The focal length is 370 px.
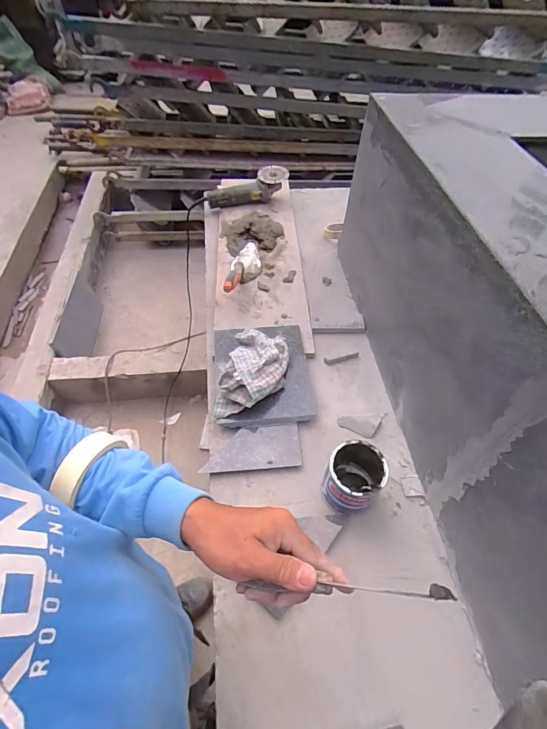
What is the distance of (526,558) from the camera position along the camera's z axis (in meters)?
0.487

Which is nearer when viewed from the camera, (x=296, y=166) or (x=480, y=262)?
(x=480, y=262)

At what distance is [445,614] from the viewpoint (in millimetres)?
613

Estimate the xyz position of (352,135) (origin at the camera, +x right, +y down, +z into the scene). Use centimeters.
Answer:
(47.9, -138.0, 224.4)

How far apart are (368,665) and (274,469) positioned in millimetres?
344

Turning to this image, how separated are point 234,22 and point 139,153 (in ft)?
2.830

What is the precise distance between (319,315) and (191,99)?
1.961 meters

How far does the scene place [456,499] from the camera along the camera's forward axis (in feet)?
2.061

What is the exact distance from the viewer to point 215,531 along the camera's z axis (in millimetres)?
321

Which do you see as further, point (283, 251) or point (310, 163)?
point (310, 163)

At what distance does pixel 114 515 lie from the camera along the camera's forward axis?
0.348 meters

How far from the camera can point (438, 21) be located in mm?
1966

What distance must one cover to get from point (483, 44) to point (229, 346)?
96.72 inches

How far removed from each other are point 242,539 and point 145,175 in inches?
103.74

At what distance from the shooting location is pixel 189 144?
2173 mm

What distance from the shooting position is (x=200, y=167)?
2.273 metres

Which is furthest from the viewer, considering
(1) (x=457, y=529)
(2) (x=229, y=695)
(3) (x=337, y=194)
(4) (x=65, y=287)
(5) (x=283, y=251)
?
(4) (x=65, y=287)

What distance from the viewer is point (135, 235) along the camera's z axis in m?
2.474

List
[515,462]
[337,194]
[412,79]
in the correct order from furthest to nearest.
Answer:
[412,79] > [337,194] > [515,462]

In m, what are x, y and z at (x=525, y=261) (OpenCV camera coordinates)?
(0.334, -0.136, 0.492)

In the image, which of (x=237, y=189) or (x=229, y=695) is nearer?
(x=229, y=695)

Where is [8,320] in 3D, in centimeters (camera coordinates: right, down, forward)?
(-151.3, -25.3, 212.8)

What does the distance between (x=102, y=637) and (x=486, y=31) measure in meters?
2.989
